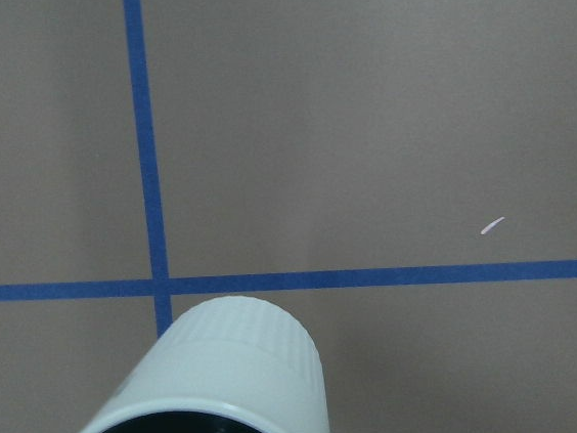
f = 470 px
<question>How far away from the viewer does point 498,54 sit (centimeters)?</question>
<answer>25.4</answer>
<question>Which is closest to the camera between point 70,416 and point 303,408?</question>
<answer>point 303,408</answer>
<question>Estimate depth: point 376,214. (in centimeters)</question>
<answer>26.4</answer>
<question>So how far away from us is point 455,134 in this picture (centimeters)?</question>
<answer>25.8</answer>
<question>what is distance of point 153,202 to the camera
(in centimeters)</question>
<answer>27.3</answer>
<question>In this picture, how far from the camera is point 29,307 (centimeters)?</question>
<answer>28.4</answer>
